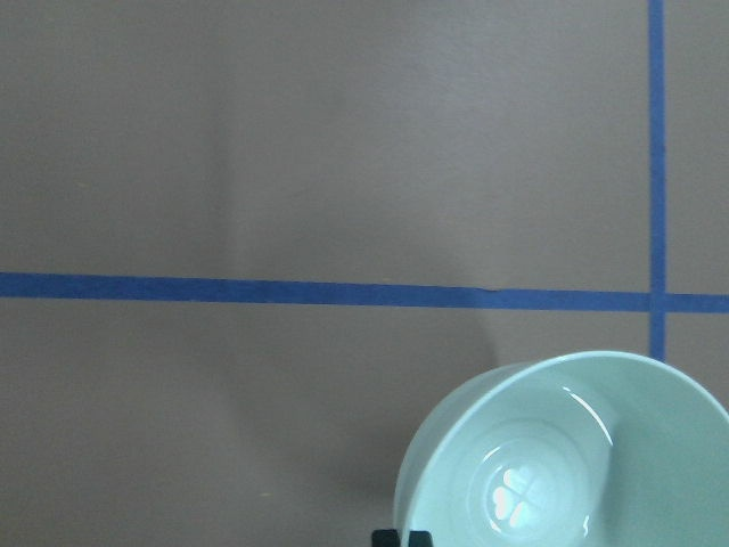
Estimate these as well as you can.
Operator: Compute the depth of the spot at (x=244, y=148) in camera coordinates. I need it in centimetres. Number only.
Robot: 23.4
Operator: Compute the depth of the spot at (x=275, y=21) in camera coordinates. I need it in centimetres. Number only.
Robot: 23.9
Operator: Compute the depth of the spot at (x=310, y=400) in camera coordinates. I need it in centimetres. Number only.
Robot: 23.7
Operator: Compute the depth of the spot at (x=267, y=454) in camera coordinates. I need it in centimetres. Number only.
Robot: 23.2
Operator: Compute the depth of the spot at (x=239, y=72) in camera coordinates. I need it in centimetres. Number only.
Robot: 23.5
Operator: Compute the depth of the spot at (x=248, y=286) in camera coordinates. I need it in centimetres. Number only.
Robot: 23.3
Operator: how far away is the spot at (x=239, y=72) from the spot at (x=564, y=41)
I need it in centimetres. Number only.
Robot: 16.4
